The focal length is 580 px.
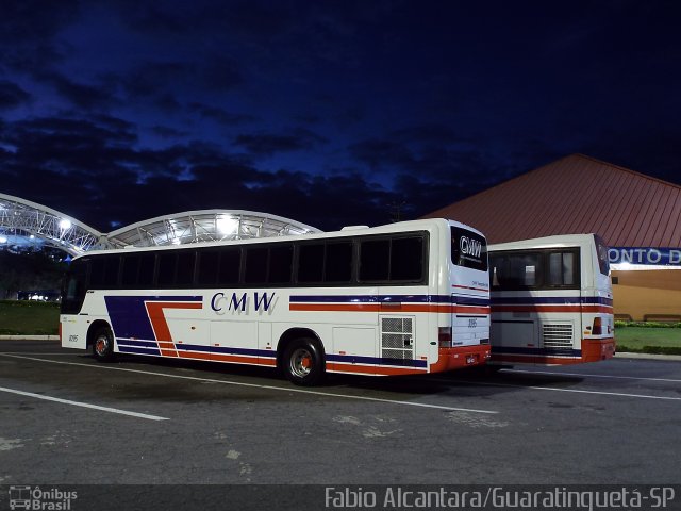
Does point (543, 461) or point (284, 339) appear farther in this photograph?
point (284, 339)

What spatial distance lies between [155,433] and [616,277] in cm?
4059

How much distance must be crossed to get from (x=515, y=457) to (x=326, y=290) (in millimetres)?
5873

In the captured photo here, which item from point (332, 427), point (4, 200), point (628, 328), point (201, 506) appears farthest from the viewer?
point (4, 200)

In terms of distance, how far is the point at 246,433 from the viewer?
7.19 metres

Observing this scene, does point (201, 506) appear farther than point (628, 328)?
No

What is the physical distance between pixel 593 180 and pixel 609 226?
29.0ft

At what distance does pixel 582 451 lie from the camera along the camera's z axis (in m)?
6.45

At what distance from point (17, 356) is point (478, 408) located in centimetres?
1383

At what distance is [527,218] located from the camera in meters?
47.4

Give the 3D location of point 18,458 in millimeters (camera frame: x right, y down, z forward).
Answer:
(-3299, 2078, 5961)

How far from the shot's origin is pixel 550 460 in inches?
239

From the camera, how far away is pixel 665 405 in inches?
381

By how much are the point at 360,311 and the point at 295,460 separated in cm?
510

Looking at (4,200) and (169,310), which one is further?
(4,200)

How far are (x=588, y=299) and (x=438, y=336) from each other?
4.61 meters

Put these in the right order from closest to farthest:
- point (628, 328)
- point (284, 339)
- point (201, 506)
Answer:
point (201, 506) → point (284, 339) → point (628, 328)

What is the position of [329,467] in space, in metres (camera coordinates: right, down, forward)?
(-0.11, 2.09, 5.72)

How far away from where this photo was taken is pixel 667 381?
42.6ft

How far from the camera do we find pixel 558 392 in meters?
11.2

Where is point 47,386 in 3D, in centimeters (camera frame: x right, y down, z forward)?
(-550, 247, 1091)

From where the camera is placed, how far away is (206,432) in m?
7.22

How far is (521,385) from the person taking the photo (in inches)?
486
